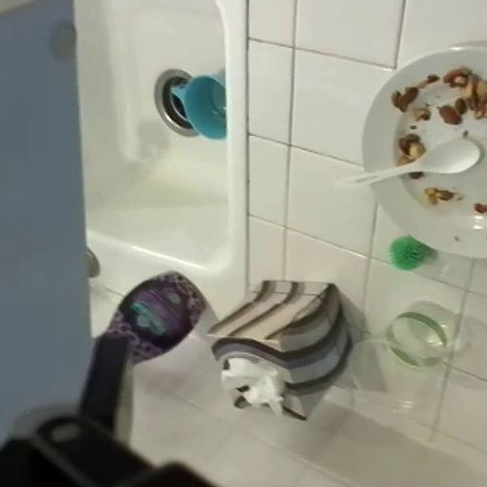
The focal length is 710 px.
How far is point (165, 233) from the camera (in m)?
1.13
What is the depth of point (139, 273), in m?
1.13
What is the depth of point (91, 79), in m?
1.17
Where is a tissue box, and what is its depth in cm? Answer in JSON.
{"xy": [285, 330], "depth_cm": 81.5}
